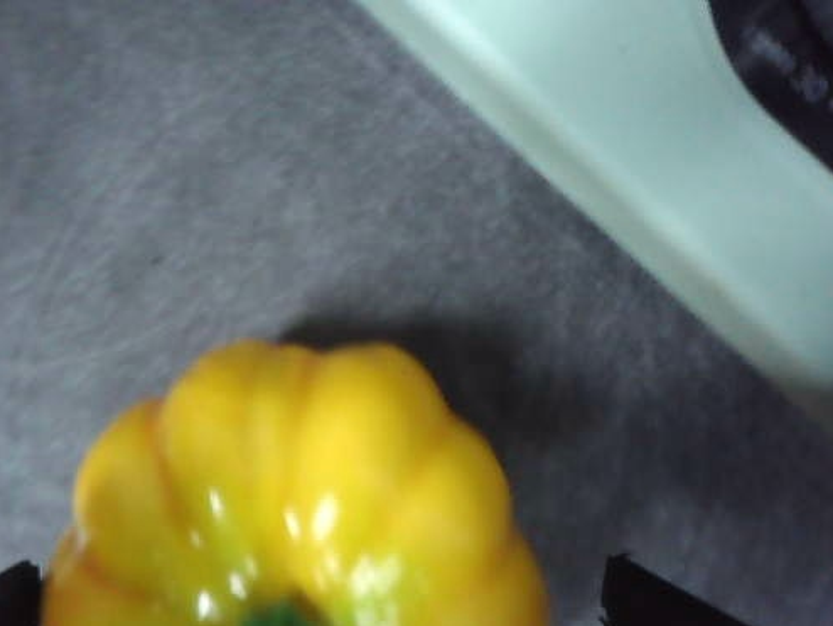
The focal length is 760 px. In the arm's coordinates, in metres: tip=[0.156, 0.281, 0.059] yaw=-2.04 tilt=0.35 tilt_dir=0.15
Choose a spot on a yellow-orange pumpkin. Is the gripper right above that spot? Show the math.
Yellow-orange pumpkin: pixel (292, 566)
Going straight down, the gripper lands at: (326, 585)
Offset right in the picture: about -0.002 m
Offset up in the picture: about 0.007 m
Picture right, in the arm's axes = (cos(yaw), sin(yaw)) = (cos(-2.04), sin(-2.04)) = (-0.452, -0.892)
Picture up, in the arm's axes = (-sin(yaw), cos(yaw)) = (0.892, -0.452)
Move = offset right * picture right + offset up * picture up = -0.002 * (-0.452, -0.892) + 0.007 * (0.892, -0.452) = (0.007, -0.001) m
Goal = tip + move = (0.156, 0.281) + (0.007, -0.001) = (0.163, 0.280) m
Length of the move = sqrt(0.007^2 + (-0.001)^2) = 0.007 m
Lined up (within 0.02 m)? 0.007 < 0.02, so yes
